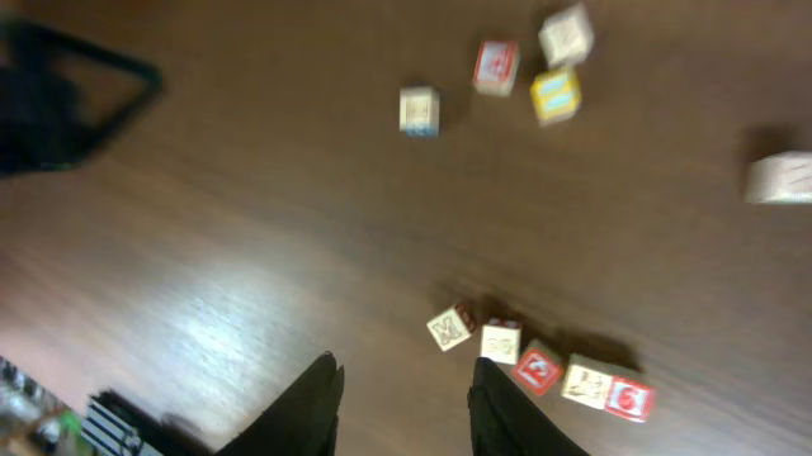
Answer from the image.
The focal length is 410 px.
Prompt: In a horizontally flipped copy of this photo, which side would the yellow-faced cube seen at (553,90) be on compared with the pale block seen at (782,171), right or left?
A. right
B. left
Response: A.

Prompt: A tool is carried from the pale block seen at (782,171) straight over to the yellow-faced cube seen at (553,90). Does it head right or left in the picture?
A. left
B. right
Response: A.

